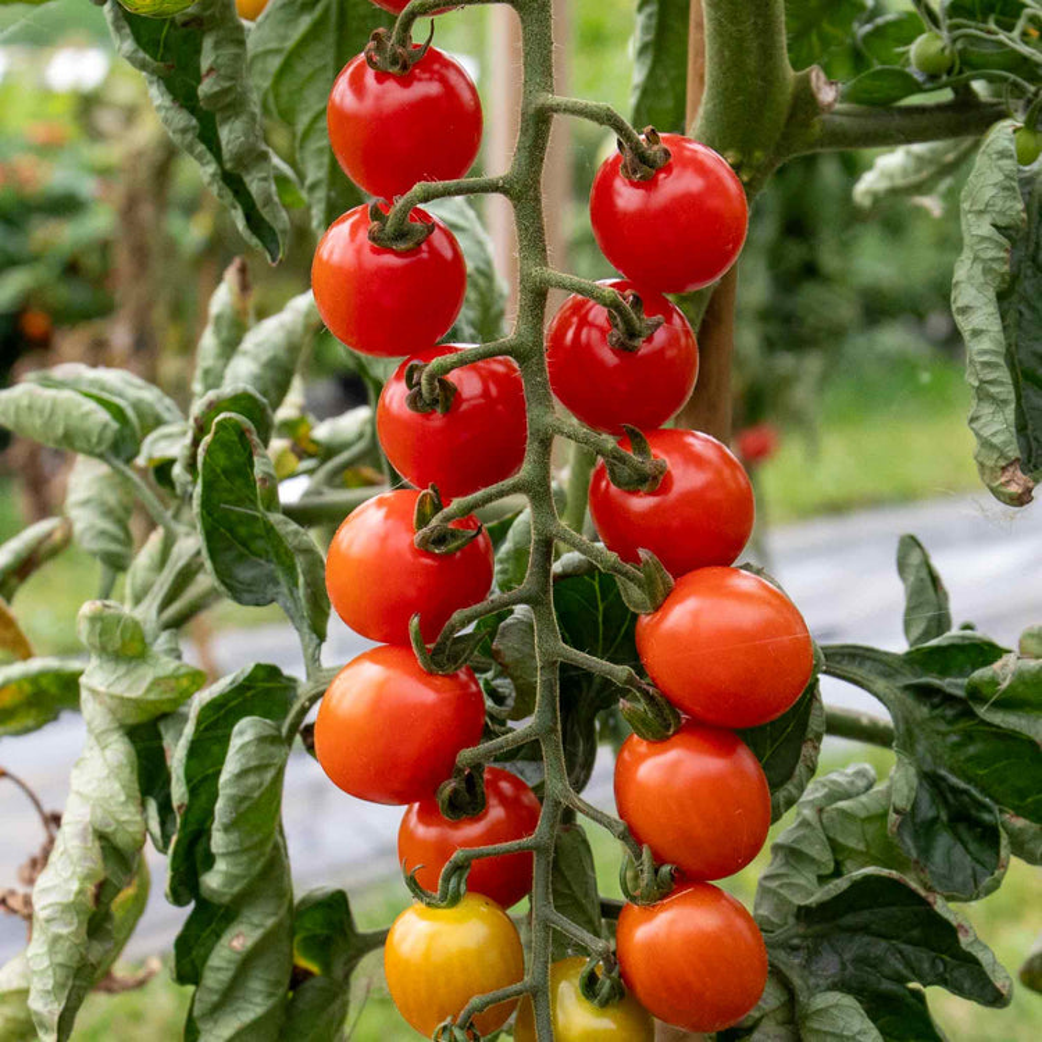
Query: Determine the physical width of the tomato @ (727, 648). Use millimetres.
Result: About 30 mm across.
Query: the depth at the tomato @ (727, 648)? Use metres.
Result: Roughly 0.318 m.
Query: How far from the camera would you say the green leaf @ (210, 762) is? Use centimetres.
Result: The depth is 38.9 cm.
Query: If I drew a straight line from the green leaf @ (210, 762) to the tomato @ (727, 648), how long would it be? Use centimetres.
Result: Best guess: 12.3 cm.
